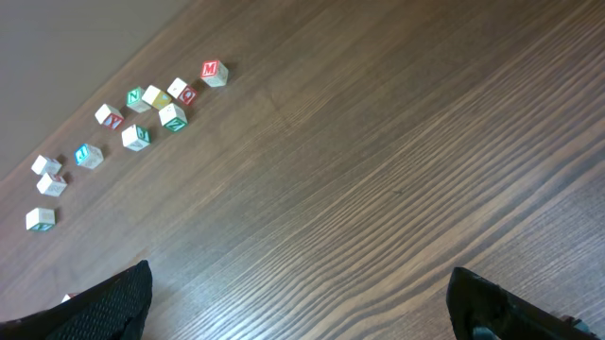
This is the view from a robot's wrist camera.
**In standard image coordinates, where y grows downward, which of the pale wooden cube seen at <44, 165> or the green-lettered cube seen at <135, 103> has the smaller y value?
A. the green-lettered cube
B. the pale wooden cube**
A

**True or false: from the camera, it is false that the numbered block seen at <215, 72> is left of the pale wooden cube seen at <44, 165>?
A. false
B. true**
B

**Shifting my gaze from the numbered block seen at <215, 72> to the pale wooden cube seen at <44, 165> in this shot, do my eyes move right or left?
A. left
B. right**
A

